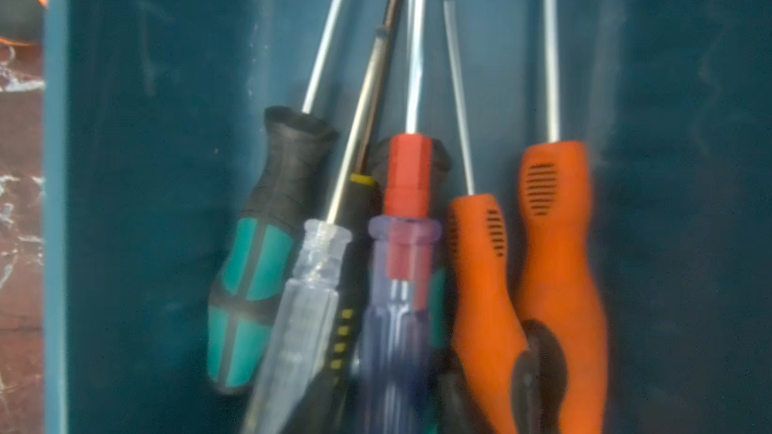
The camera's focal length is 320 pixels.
Operator: would 2 in of forward travel leave the gripper short of the teal storage box at pixel (702,18)
Options: No | Yes
Robot: No
Operator: The screwdriver at pixel (558,303) is on the left or the right of the end effector?
Options: right | left
Robot: right
Operator: For the teal storage box at pixel (702,18), give the up-or-down offset from the gripper's boresight in the wrist image.
Options: down: 4 in | up: 4 in
Robot: up: 4 in
